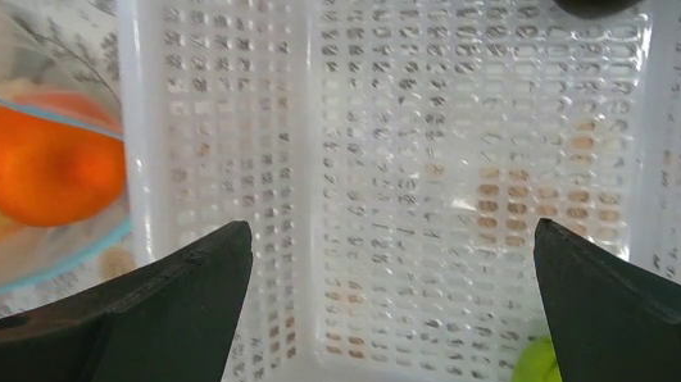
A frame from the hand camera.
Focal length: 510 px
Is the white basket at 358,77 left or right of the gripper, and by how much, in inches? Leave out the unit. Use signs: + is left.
+0.8
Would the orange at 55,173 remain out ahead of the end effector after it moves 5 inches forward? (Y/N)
N
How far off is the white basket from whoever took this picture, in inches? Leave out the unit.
11.4
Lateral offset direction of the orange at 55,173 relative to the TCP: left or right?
left
